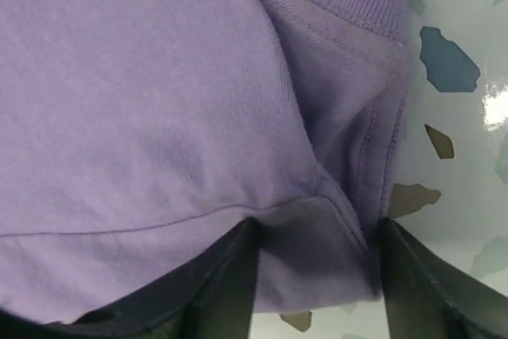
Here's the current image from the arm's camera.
What's the spacing between the jaw tips and the lavender cloth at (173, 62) (cm)?
Answer:
6.8 cm
